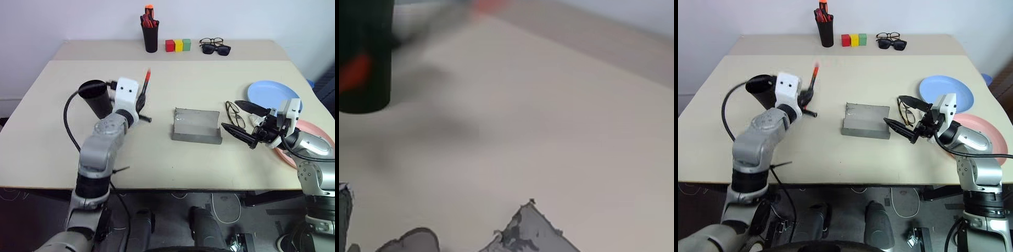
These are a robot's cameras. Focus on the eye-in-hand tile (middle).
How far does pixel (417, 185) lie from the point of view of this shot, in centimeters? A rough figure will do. It's 36 centimeters away.
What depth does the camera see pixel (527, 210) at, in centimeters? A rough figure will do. The camera is 30 centimeters from pixel (527, 210).
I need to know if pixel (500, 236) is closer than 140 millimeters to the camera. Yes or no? no
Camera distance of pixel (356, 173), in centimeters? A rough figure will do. About 36 centimeters from the camera.
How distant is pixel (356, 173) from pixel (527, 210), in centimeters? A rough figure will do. My estimate is 14 centimeters.
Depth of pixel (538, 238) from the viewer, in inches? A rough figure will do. It's roughly 11 inches from the lens.
